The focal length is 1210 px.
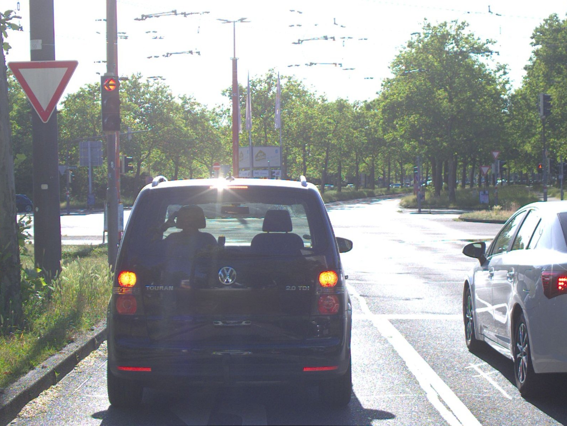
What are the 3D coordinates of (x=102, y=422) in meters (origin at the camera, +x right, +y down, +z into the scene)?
(-1.22, 1.40, 8.16)

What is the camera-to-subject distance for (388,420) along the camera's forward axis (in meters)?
8.29

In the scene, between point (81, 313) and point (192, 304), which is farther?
point (81, 313)

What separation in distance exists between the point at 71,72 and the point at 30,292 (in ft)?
10.2

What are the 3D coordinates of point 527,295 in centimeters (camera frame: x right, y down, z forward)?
(183, 61, 911)

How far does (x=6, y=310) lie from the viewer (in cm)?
1176

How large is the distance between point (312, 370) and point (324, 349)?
0.52 ft

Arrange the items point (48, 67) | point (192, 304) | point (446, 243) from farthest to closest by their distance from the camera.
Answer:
point (446, 243), point (48, 67), point (192, 304)

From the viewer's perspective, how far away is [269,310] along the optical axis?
26.6 ft

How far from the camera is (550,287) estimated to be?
337 inches

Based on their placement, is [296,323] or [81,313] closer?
[296,323]

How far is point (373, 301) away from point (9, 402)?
31.7 ft

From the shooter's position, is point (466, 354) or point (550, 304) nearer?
point (550, 304)

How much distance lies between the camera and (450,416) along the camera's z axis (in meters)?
8.25

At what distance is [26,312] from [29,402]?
3.95 m

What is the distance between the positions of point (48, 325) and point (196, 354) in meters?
4.62

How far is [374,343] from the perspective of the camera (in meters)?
12.5

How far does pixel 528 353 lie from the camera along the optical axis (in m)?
9.27

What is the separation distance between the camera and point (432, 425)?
8.07 m

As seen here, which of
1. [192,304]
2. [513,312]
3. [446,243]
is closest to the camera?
[192,304]

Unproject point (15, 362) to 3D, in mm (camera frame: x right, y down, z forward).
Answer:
(-2129, 1182, 9631)

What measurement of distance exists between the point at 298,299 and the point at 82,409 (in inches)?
73.6

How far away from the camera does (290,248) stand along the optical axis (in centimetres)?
804
